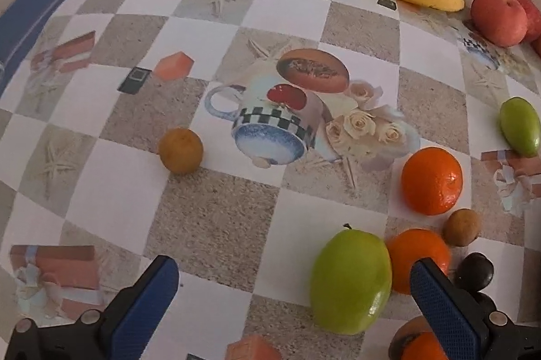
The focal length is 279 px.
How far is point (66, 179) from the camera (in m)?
0.149
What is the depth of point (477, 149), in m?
0.187
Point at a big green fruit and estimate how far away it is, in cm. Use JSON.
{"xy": [350, 280], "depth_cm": 11.4}
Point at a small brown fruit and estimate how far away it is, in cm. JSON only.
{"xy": [179, 150], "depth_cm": 14.2}
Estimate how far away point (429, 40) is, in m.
0.221
